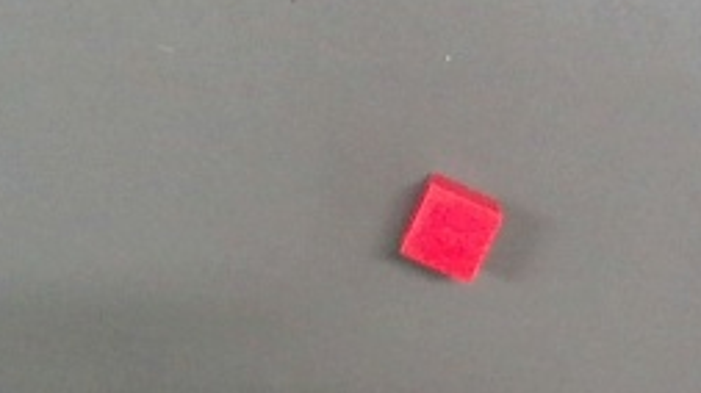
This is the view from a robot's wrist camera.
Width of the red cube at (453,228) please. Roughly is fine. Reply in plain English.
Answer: To grasp the red cube at (453,228), the gripper must open about 4 cm.
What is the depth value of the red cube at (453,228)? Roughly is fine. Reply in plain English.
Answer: The red cube at (453,228) sits 50 cm from the camera.
